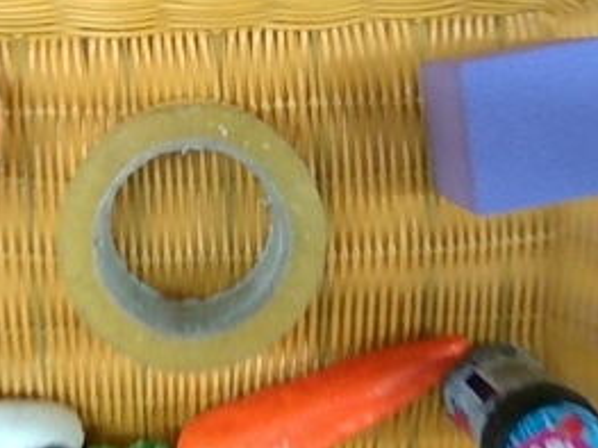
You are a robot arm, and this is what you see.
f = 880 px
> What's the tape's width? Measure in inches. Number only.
4.3
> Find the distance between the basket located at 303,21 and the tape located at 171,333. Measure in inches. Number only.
5.8
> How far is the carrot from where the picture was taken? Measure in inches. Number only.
15.5
